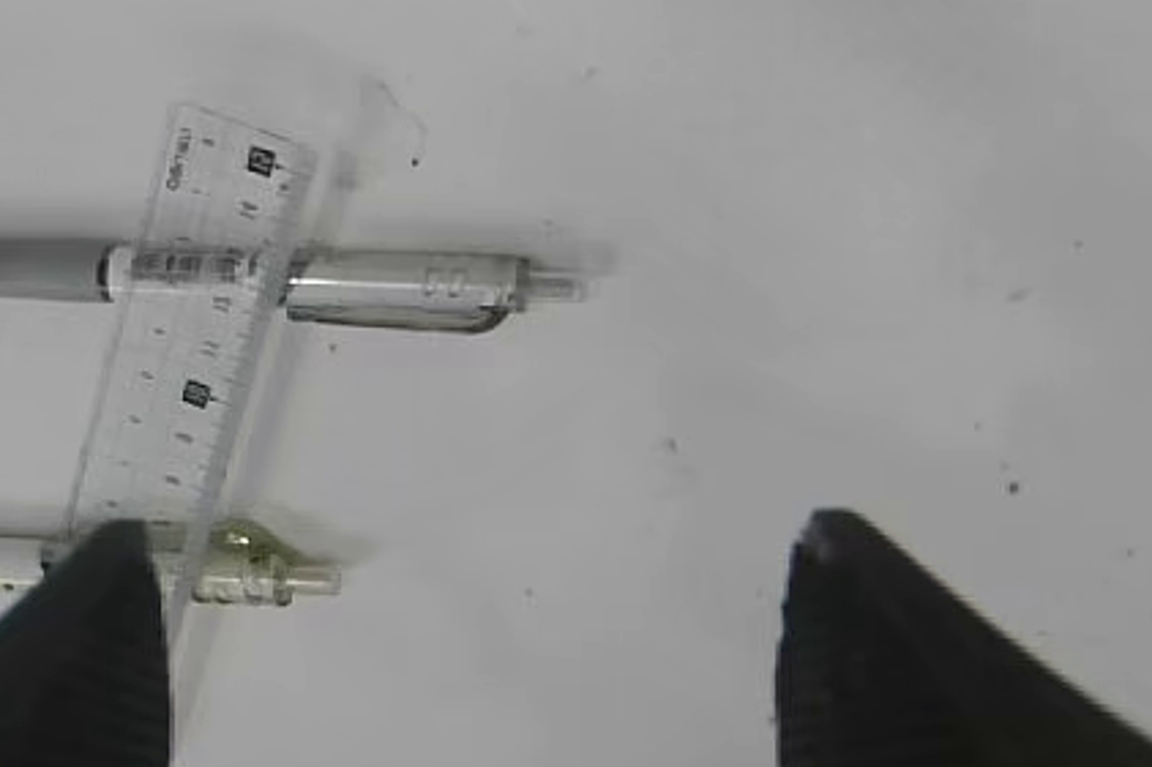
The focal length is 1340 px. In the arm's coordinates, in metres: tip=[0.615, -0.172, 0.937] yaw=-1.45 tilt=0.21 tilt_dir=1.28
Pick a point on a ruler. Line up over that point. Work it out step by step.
Ruler: pixel (233, 181)
Going straight down, the gripper lands at: (596, 157)
Offset right in the image ≈ -0.073 m
Offset up in the image ≈ -0.008 m
Image right, in the arm's axes = (cos(yaw), sin(yaw)) = (cos(-1.45), sin(-1.45)) = (0.121, -0.993)
Image up, in the arm's axes = (-sin(yaw), cos(yaw)) = (0.993, 0.121)
Move = offset right × image right + offset up × image up = -0.073 × (0.121, -0.993) + (-0.008) × (0.993, 0.121) = (-0.017, 0.072) m
Target = tip + move = (0.615, -0.172) + (-0.017, 0.072) = (0.598, -0.100) m
Length of the move = √((-0.017)² + 0.072²) = 0.074 m
Lined up before moving (within 0.02 m)? 0.074 ≥ 0.02, so no
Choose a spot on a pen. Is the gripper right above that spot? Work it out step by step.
Pen: pixel (383, 290)
Going straight down, the gripper lands at: (596, 157)
Offset right in the image ≈ -0.040 m
Offset up in the image ≈ -0.026 m
Image right, in the arm's axes = (cos(yaw), sin(yaw)) = (cos(-1.45), sin(-1.45)) = (0.121, -0.993)
Image up, in the arm's axes = (-sin(yaw), cos(yaw)) = (0.993, 0.121)
Move = offset right × image right + offset up × image up = -0.040 × (0.121, -0.993) + (-0.026) × (0.993, 0.121) = (-0.031, 0.037) m
Target = tip + move = (0.615, -0.172) + (-0.031, 0.037) = (0.584, -0.135) m
Length of the move = √((-0.031)² + 0.037²) = 0.048 m
Lined up (within 0.02 m)? 0.048 ≥ 0.02, so no
